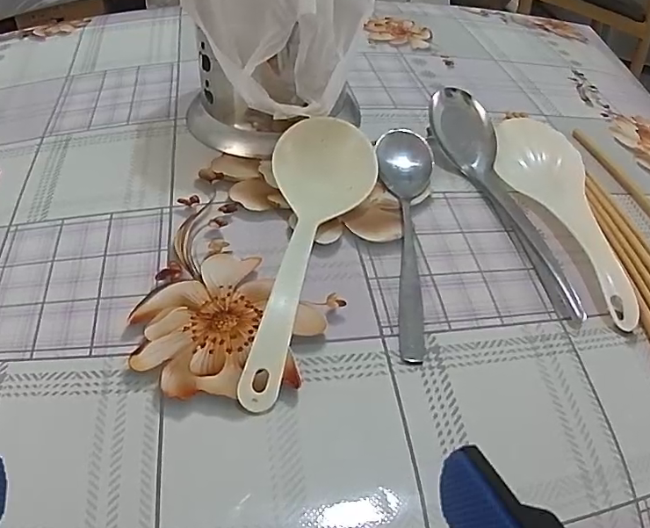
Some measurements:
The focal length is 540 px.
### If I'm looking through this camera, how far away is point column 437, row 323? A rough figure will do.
Approximately 10 inches.

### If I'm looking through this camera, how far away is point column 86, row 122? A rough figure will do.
Approximately 14 inches.

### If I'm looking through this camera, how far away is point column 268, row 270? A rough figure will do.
Approximately 10 inches.

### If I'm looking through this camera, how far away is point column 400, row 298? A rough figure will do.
Approximately 10 inches.

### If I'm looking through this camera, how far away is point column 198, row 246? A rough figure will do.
Approximately 11 inches.

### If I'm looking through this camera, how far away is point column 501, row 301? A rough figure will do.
Approximately 10 inches.

